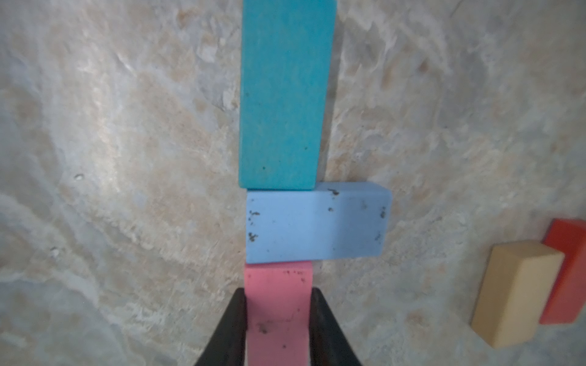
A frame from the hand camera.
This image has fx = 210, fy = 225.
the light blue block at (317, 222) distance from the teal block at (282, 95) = 4.7 centimeters
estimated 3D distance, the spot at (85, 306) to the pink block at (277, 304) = 8.8 centimeters
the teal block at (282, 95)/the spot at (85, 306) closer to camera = The teal block at (282, 95)
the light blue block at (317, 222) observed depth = 8.4 centimeters
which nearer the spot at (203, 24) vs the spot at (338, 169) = The spot at (203, 24)
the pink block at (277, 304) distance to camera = 8.8 centimeters
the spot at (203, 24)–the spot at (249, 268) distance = 8.7 centimeters
